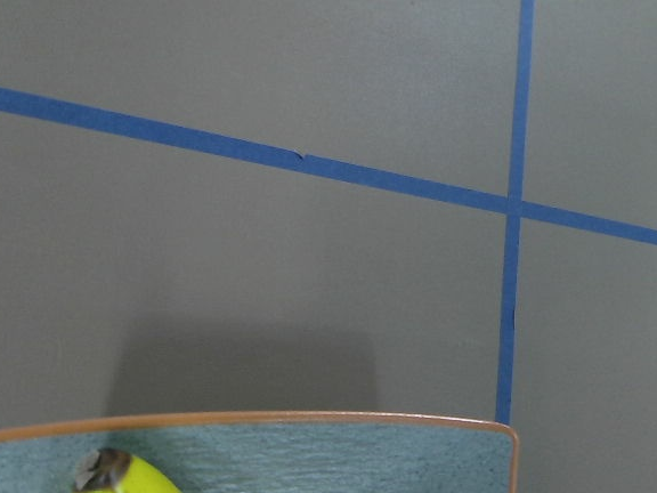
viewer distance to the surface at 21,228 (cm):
22.6
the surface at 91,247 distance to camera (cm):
23.5
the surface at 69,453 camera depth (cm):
17.1
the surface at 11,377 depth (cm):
22.0
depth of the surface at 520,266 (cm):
31.7
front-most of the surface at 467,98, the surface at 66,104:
surface at 66,104
